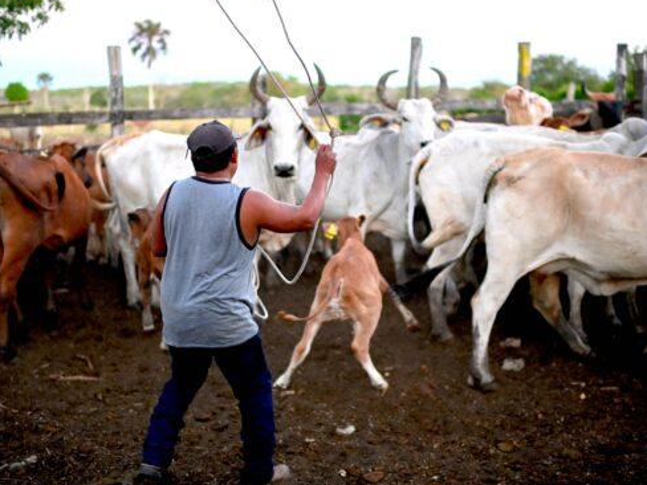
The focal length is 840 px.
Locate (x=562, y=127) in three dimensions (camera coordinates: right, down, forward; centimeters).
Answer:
(290, -139, 1019)

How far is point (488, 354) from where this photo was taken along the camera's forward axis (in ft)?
23.7

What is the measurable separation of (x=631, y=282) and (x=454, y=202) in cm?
180

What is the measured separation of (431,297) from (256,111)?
17.0 feet

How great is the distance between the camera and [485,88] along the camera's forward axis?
46498 millimetres

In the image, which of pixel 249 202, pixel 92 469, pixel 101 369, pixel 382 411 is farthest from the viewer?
pixel 101 369

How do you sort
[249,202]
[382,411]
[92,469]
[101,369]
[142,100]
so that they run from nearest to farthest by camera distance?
[249,202] < [92,469] < [382,411] < [101,369] < [142,100]

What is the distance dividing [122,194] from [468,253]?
3.88 meters

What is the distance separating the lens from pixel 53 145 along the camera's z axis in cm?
1154

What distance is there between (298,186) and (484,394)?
4114mm

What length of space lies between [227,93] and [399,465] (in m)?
59.3

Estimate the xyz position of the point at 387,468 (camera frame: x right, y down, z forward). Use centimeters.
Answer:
(39, 136, 502)

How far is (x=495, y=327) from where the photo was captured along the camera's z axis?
795 centimetres

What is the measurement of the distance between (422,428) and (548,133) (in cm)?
409

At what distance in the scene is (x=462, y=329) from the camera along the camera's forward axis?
7.90m

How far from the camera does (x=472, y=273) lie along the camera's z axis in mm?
8760

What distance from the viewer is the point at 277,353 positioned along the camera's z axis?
739 centimetres

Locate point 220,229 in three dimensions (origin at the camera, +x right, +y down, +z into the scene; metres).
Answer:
(-0.51, -0.06, 4.10)

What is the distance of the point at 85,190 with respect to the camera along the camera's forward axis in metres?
8.36

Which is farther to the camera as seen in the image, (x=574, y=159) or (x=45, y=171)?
(x=45, y=171)

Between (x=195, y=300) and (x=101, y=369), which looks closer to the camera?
(x=195, y=300)

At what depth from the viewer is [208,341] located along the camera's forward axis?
4.25 meters

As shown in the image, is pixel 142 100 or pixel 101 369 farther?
pixel 142 100
